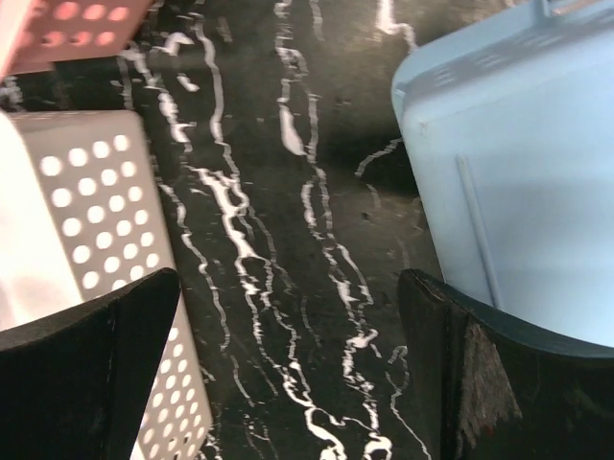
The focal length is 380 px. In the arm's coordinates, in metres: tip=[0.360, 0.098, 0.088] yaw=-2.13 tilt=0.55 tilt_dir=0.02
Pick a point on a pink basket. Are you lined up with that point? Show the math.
Pink basket: pixel (52, 31)
Spot straight below the gripper: (331, 211)
Error right in the image ≈ -0.096 m
Error up in the image ≈ 0.086 m
Image right, in the arm's axes = (cos(yaw), sin(yaw)) = (cos(-2.13), sin(-2.13)) = (-0.531, -0.848)
Image up, in the arm's axes = (-sin(yaw), cos(yaw)) = (0.848, -0.531)
Move = error right × image right + error up × image up = -0.096 × (-0.531, -0.848) + 0.086 × (0.848, -0.531) = (0.124, 0.036) m
New position = tip + move = (0.360, 0.098) + (0.124, 0.036) = (0.484, 0.134) m
Distance to move = √(0.124² + 0.036²) = 0.129 m
Lined up (within 0.02 m)? 0.129 ≥ 0.02, so no
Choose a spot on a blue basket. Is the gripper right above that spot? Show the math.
Blue basket: pixel (504, 103)
Spot straight below the gripper: (331, 211)
Error right in the image ≈ 0.062 m
Error up in the image ≈ 0.068 m
Image right, in the arm's axes = (cos(yaw), sin(yaw)) = (cos(-2.13), sin(-2.13)) = (-0.531, -0.848)
Image up, in the arm's axes = (-sin(yaw), cos(yaw)) = (0.848, -0.531)
Move = error right × image right + error up × image up = 0.062 × (-0.531, -0.848) + 0.068 × (0.848, -0.531) = (0.025, -0.089) m
New position = tip + move = (0.360, 0.098) + (0.025, -0.089) = (0.385, 0.009) m
Distance to move = √(0.025² + (-0.089)²) = 0.092 m
Lined up (within 0.02 m)? 0.092 ≥ 0.02, so no
